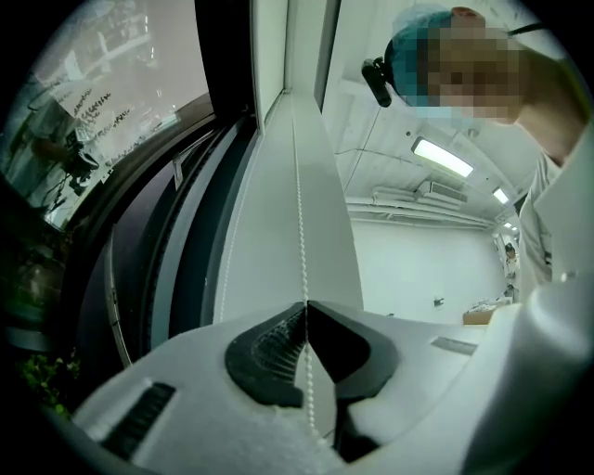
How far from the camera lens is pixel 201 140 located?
283 millimetres

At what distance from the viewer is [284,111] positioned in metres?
0.490

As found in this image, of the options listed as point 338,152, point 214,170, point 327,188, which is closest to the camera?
point 214,170

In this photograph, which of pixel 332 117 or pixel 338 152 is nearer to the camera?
pixel 332 117

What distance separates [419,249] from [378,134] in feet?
6.141

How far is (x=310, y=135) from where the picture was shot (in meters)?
0.388

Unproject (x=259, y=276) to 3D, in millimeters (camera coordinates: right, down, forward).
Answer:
(-62, 62, 207)

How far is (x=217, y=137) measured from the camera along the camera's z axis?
236 millimetres

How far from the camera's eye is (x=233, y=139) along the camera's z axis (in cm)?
29.8

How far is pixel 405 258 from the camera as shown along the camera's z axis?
1.810 meters

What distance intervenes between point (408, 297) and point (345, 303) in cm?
212.4

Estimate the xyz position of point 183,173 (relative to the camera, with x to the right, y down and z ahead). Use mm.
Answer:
(-230, -125, 217)

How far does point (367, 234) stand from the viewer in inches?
76.19

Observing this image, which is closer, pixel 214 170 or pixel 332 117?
pixel 214 170

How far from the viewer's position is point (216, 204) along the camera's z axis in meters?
0.212

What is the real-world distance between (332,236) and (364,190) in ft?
6.662

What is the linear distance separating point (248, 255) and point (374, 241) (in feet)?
6.706

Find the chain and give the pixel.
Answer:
[301, 240]
